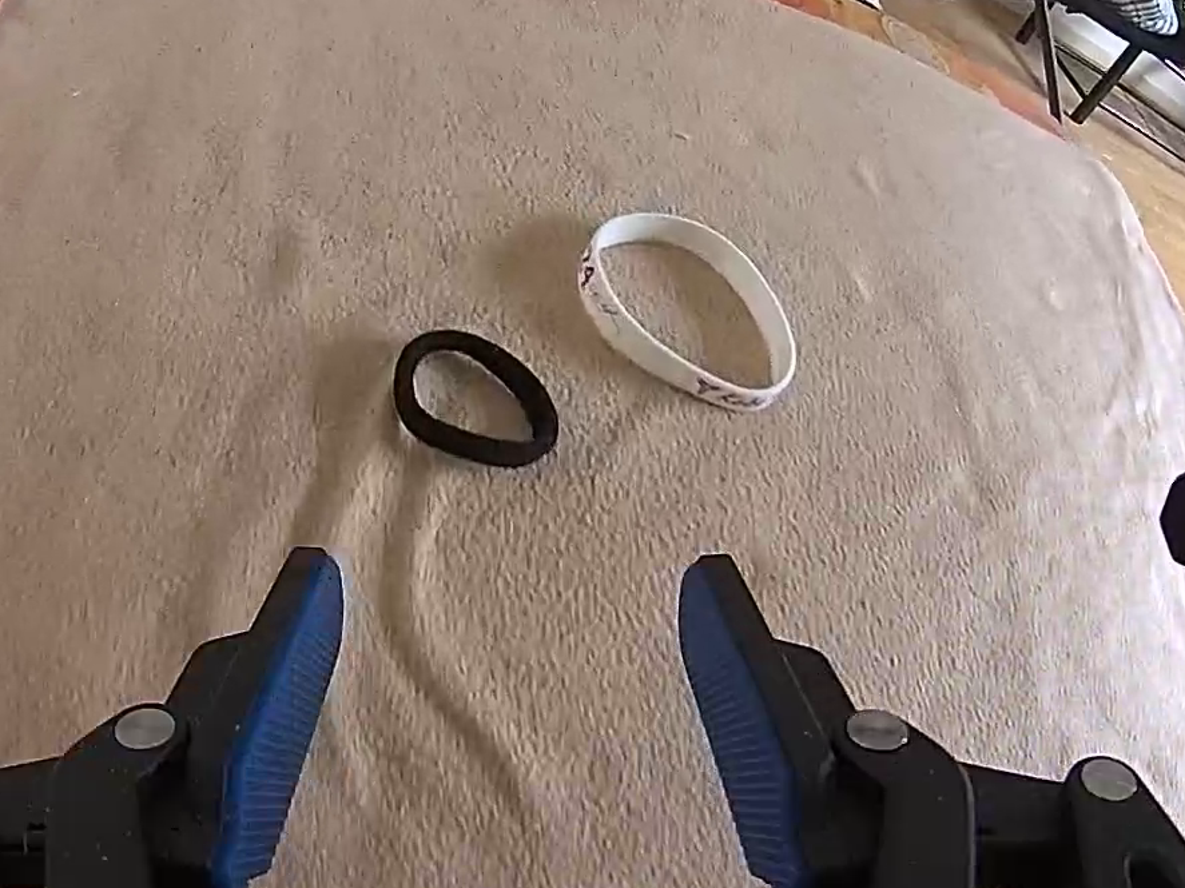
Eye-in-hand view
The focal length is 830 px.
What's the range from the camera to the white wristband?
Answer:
24.8 cm.
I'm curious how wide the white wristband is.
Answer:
7.2 cm.
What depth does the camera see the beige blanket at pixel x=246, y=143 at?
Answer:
22.7 cm.
